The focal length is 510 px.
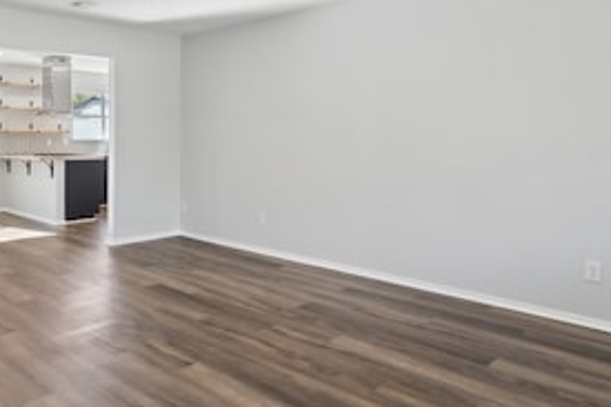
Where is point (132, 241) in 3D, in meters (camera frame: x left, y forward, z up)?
(2.10, 5.80, -0.42)

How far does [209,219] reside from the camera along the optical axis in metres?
6.10

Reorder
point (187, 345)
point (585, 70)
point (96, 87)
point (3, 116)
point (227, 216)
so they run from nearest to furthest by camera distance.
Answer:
1. point (187, 345)
2. point (585, 70)
3. point (227, 216)
4. point (3, 116)
5. point (96, 87)

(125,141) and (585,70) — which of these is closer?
(585,70)

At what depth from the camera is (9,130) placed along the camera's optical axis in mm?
7436

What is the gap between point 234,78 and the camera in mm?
5632

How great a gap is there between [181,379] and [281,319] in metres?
1.11

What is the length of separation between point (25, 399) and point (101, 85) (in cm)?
794

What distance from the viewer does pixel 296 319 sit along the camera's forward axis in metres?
3.68

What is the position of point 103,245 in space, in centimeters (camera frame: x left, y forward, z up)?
(236, 557, -47)

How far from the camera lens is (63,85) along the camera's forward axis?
7432 mm

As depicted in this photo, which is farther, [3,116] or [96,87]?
[96,87]

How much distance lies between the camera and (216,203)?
236 inches

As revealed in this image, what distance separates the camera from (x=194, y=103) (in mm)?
6065

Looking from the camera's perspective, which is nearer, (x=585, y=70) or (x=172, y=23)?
(x=585, y=70)

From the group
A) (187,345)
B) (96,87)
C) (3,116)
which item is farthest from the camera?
(96,87)

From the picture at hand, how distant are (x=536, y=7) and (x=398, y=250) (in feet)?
6.86

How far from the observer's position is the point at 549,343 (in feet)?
11.8

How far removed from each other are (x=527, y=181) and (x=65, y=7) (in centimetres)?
424

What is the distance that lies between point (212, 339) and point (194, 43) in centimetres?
401

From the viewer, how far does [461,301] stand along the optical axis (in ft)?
14.2

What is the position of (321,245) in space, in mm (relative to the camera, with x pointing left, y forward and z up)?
(-53, 5155, -364)

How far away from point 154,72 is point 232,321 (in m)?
3.60
